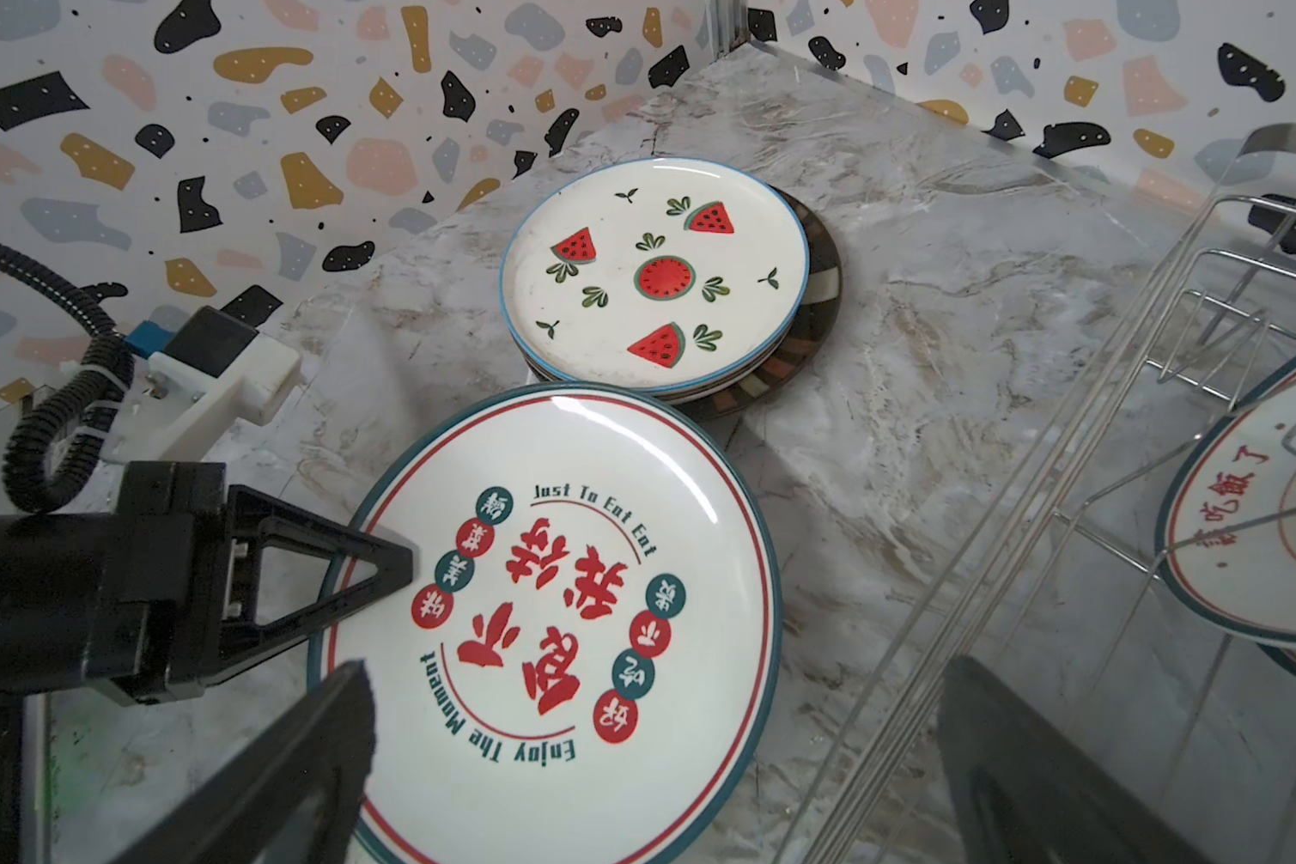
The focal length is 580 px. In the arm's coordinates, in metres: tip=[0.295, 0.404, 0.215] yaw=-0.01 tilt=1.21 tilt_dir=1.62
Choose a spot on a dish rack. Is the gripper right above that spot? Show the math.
Dish rack: pixel (1292, 784)
Going straight down, the gripper lands at: (730, 831)
Offset right in the picture: about 0.216 m
Offset up in the picture: about 0.012 m
Picture right, in the arm's axes = (cos(yaw), sin(yaw)) = (cos(-0.01), sin(-0.01)) = (1.000, -0.010)
Picture up, in the arm's axes = (-sin(yaw), cos(yaw)) = (0.010, 1.000)
Move = offset right * picture right + offset up * picture up = 0.216 * (1.000, -0.010) + 0.012 * (0.010, 1.000) = (0.216, 0.010) m
Target = tip + move = (0.295, 0.404) + (0.216, 0.010) = (0.511, 0.414) m
Length of the move = sqrt(0.216^2 + 0.010^2) = 0.216 m
Lined up (within 0.02 m)? 0.216 >= 0.02, so no
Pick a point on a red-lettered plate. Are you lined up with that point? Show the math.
Red-lettered plate: pixel (570, 655)
Going straight down, the gripper lands at: (730, 831)
Offset right in the picture: about -0.068 m
Offset up in the picture: about 0.059 m
Picture right, in the arm's axes = (cos(yaw), sin(yaw)) = (cos(-0.01), sin(-0.01)) = (1.000, -0.010)
Picture up, in the arm's axes = (-sin(yaw), cos(yaw)) = (0.010, 1.000)
Move = offset right * picture right + offset up * picture up = -0.068 * (1.000, -0.010) + 0.059 * (0.010, 1.000) = (-0.067, 0.060) m
Target = tip + move = (0.295, 0.404) + (-0.067, 0.060) = (0.228, 0.464) m
Length of the move = sqrt((-0.067)^2 + 0.060^2) = 0.090 m
Lined up (within 0.02 m)? 0.090 >= 0.02, so no
